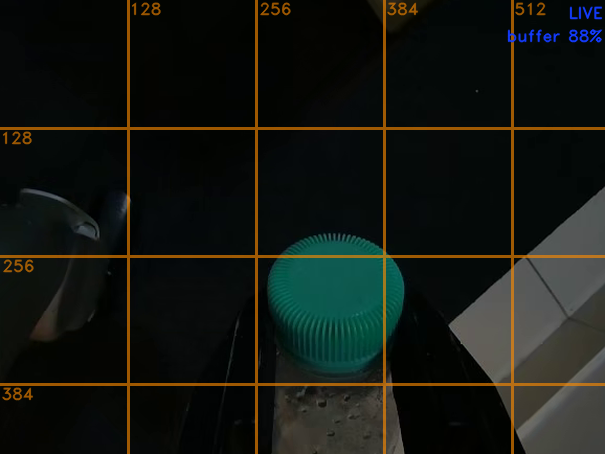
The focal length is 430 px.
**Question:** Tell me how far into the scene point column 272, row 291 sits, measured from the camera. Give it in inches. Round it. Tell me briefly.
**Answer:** I'd say 3 inches.

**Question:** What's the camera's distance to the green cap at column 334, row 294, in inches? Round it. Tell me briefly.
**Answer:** Around 3 inches.

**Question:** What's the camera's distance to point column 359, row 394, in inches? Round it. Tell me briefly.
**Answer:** I'd estimate 4 inches.

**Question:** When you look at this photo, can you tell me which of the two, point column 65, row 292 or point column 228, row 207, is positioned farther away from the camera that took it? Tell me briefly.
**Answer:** The more distant is point column 228, row 207.

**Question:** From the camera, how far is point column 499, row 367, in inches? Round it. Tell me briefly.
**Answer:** 26 inches, roughly.

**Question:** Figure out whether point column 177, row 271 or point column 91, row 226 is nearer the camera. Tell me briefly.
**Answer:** Point column 91, row 226 is closer.

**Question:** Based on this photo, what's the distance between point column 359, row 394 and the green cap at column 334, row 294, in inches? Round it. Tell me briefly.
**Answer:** Close to 1 inch.

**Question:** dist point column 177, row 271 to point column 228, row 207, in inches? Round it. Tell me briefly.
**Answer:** Roughly 4 inches in a straight line.

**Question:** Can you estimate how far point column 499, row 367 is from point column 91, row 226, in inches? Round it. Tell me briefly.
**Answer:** 25 inches or so.

